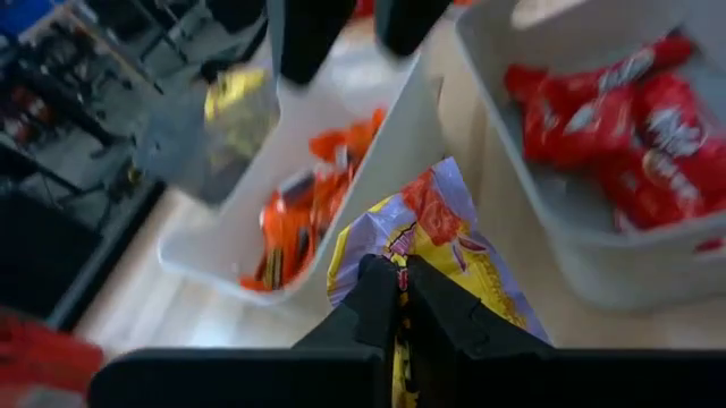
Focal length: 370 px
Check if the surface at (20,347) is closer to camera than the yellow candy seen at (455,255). No.
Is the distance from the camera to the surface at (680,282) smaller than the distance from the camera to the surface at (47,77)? Yes.
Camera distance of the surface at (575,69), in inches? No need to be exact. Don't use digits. Ten inches.
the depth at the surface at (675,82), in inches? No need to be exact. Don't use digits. Eight inches.
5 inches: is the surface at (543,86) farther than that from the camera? Yes.
